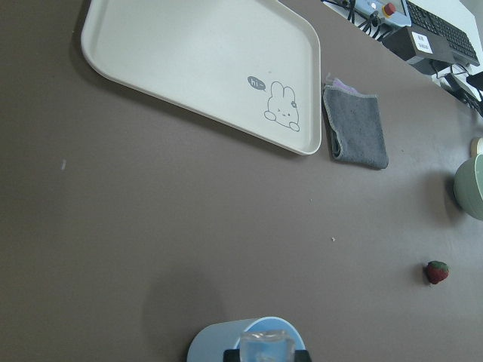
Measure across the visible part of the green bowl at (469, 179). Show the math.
Actual size ~ 10.1 cm
Edges: (468, 160), (468, 213)
Apparent size = 213 - 160 = 53 px
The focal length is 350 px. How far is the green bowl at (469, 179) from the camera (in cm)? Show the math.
Depth = focal length * actual size / apparent size = 350 * 10.1 / 53 = 66.7 cm
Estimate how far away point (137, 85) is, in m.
0.337
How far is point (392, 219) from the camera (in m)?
0.542
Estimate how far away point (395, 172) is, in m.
0.580
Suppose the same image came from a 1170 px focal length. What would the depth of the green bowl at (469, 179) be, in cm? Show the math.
Depth = focal length * actual size / apparent size = 1170 * 10.1 / 53 = 223.0 cm
